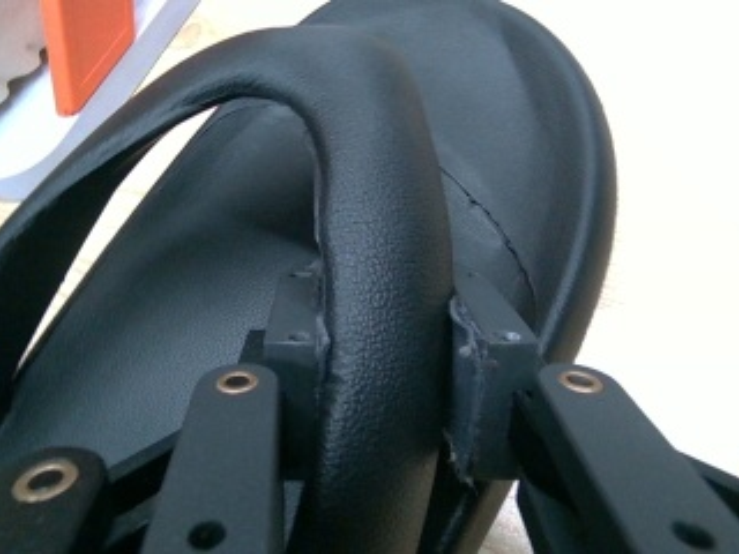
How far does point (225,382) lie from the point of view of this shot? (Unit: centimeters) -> 7.1 cm
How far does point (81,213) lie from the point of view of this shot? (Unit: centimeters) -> 11.6 cm
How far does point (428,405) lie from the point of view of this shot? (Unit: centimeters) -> 7.9 cm
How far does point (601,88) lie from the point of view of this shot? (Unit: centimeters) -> 16.1 cm
